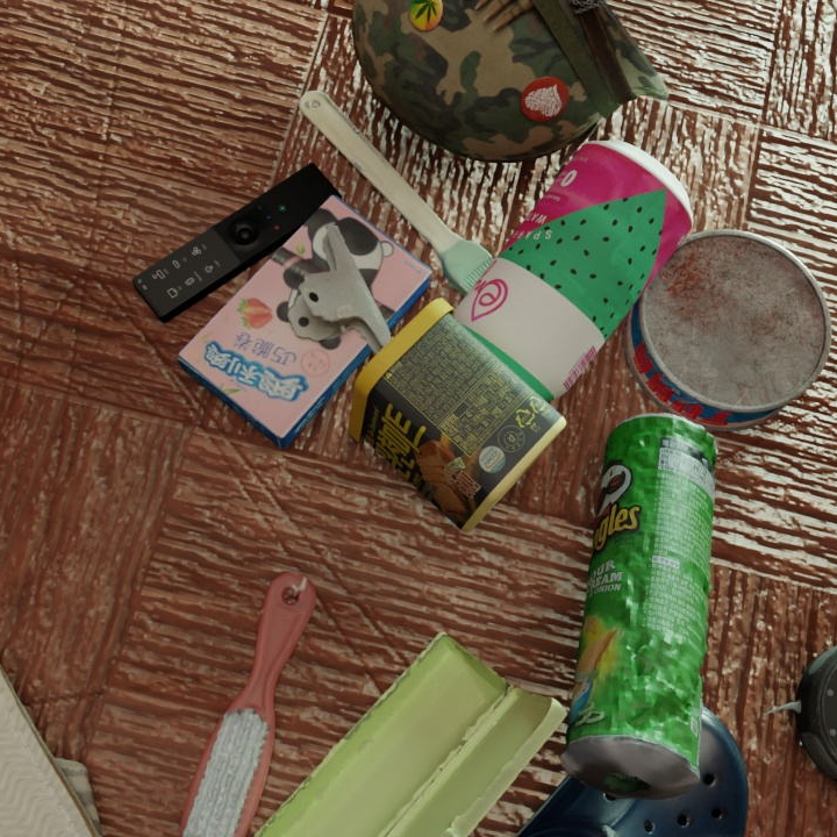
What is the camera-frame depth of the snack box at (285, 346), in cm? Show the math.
Opposite edges: (382, 233), (229, 404)
Actual size across the line of sight ≈ 15.1 cm
Size in pixels = √((382 - 229)² + (404 - 233)²) = 229 px
Focal length ≈ 1070 px
Depth = focal length × actual size / size in pixels = 1070 × 15.1 / 229 = 70.6 cm
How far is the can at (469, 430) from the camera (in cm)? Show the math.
Opposite edges: (373, 354), (514, 484)
Actual size across the line of sight ≈ 11.4 cm
Size in pixels = √((514 - 373)² + (484 - 354)²) = 192 px
Depth = focal length × actual size / size in pixels = 1070 × 11.4 / 192 = 63.5 cm
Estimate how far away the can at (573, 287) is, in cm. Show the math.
Opposite edges: (657, 160), (500, 359)
Actual size across the line of sight ≈ 16.1 cm
Size in pixels = √((657 - 500)² + (359 - 160)²) = 253 px
Depth = focal length × actual size / size in pixels = 1070 × 16.1 / 253 = 68.1 cm
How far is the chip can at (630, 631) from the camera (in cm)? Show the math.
Opposite edges: (649, 414), (629, 796)
Actual size across the line of sight ≈ 21.9 cm
Size in pixels = √((649 - 629)² + (796 - 414)²) = 383 px
Depth = focal length × actual size / size in pixels = 1070 × 21.9 / 383 = 61.2 cm
